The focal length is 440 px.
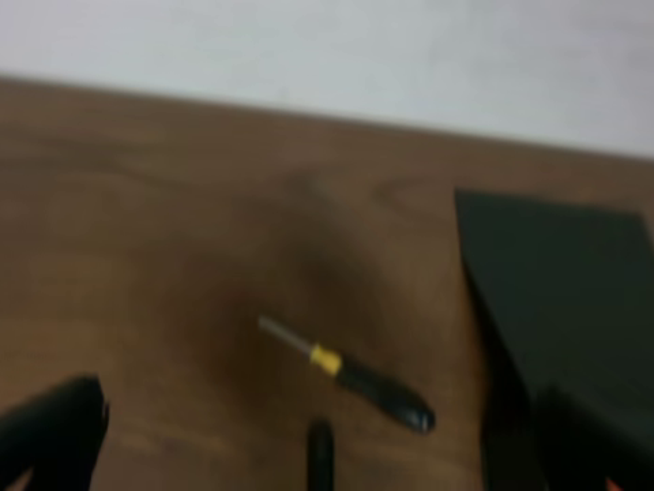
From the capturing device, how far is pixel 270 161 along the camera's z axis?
0.450 metres

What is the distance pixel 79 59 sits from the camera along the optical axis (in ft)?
1.494

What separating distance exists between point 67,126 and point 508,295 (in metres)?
0.457

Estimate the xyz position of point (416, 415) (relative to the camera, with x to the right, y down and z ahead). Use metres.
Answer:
(0.062, 0.119, 0.310)

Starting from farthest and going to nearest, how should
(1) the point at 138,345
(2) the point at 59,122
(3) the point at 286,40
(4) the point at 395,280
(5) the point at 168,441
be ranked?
1. (2) the point at 59,122
2. (3) the point at 286,40
3. (4) the point at 395,280
4. (1) the point at 138,345
5. (5) the point at 168,441

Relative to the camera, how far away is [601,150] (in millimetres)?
507

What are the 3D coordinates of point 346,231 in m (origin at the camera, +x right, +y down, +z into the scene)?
(0.018, -0.013, 0.412)

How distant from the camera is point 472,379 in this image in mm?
346

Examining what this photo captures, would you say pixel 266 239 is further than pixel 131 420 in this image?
Yes

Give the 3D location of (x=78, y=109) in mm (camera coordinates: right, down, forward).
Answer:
(-263, -144, 463)

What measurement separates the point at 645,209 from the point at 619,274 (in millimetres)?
107

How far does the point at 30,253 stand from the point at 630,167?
2.023 feet

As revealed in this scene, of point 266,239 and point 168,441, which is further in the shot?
point 266,239

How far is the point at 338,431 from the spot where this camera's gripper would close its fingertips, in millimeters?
239

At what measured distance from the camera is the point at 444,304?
380 mm

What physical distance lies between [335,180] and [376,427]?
235mm

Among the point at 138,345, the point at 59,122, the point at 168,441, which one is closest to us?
the point at 168,441

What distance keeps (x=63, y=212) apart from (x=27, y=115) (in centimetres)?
14.2

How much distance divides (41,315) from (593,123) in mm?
559

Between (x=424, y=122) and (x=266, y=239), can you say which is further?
(x=424, y=122)

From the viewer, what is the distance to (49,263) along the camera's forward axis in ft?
1.184

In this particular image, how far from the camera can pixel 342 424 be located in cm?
31.7

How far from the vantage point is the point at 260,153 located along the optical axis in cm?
45.5

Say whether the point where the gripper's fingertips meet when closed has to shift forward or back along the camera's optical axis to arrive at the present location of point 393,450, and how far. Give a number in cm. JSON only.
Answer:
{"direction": "forward", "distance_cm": 21.6}

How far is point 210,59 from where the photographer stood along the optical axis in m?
0.446

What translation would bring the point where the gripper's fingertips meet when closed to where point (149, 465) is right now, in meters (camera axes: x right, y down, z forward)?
(-0.116, 0.112, 0.194)

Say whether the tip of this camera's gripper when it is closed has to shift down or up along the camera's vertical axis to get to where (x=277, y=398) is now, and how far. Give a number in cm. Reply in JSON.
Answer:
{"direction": "down", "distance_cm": 7.8}
